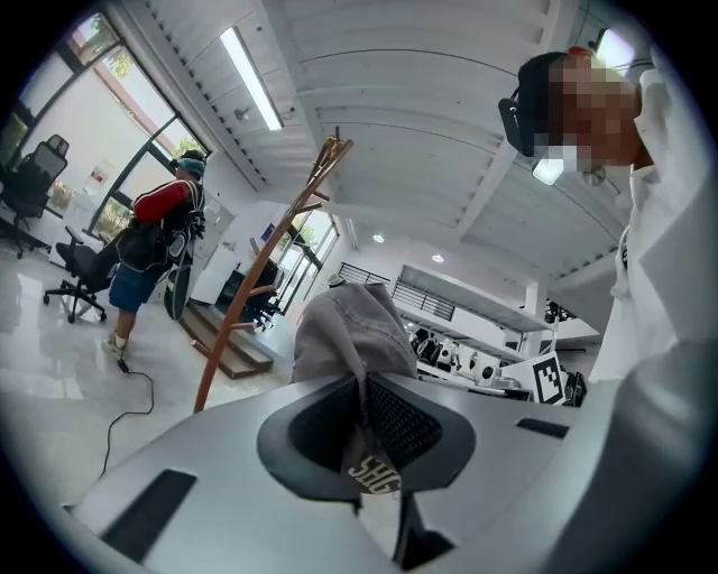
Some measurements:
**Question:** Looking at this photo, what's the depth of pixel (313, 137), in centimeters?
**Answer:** roughly 152.2 cm

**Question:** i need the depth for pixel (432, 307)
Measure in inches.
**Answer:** roughly 314.0 in

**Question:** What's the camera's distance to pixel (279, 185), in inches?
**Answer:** roughly 116.6 in

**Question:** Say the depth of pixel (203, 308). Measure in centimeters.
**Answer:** roughly 232.5 cm

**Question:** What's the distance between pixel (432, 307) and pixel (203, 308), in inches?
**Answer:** roughly 334.8 in

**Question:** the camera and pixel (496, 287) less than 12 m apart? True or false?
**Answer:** true

